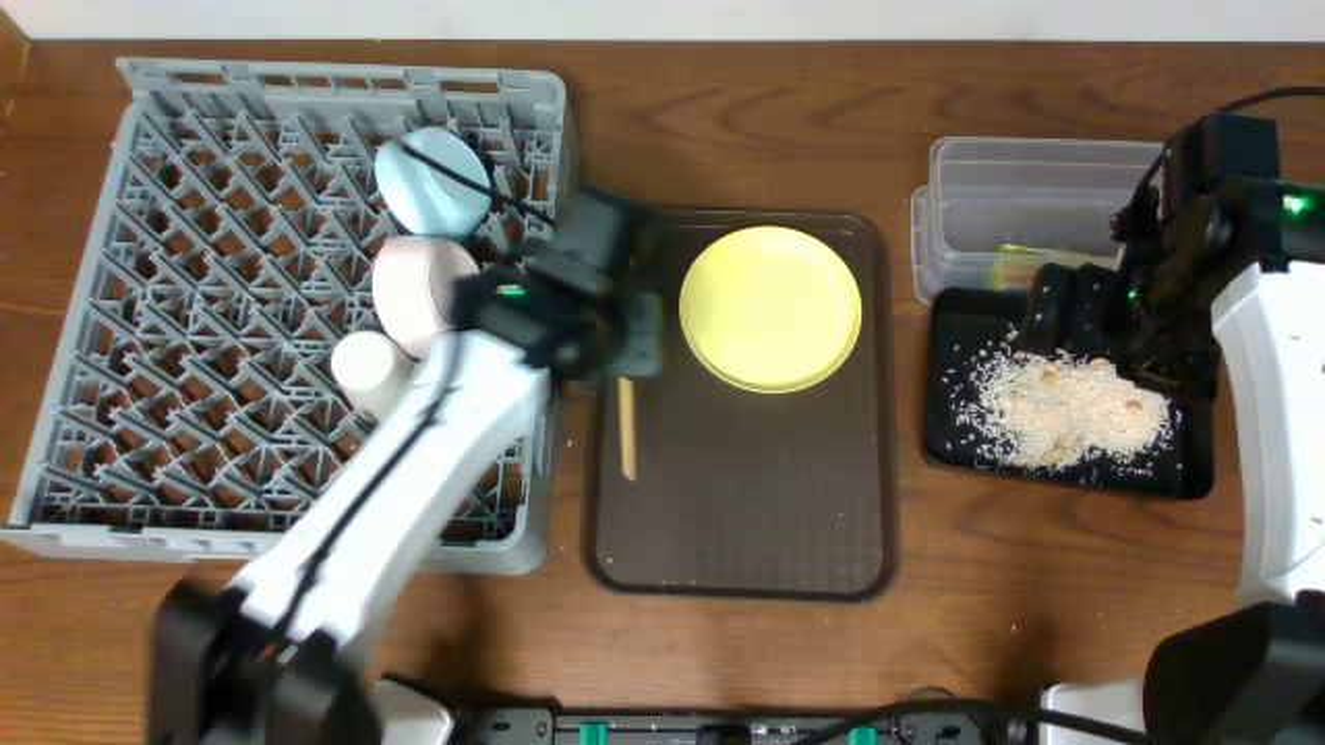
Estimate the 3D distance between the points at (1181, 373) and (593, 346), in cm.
41.1
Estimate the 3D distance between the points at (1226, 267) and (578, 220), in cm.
36.2
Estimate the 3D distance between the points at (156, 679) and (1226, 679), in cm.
47.9
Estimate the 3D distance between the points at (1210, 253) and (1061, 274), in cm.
18.6
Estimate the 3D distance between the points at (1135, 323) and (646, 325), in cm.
33.3
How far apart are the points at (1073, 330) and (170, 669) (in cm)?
58.4
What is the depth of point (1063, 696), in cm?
65.4
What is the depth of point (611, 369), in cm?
70.8
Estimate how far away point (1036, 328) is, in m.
0.69
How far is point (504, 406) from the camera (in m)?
0.50
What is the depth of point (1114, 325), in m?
0.65
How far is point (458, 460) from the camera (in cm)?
48.2
